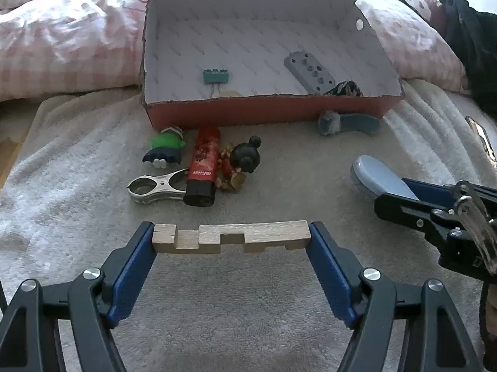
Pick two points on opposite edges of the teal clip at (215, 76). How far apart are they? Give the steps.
True span ≈ 2.7 cm
Endpoints: (203, 76), (229, 76)
Span in the image = 229 - 203 = 26 px
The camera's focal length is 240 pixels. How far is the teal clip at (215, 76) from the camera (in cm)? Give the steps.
Distance from the camera = focal length * true span / span in the image = 240 * 2.7 / 26 = 24.9 cm
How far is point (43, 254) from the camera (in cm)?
12.8
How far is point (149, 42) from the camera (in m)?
0.212
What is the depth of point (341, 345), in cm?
10.2
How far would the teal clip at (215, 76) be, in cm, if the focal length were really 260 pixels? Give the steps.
Distance from the camera = focal length * true span / span in the image = 260 * 2.7 / 26 = 27.0 cm
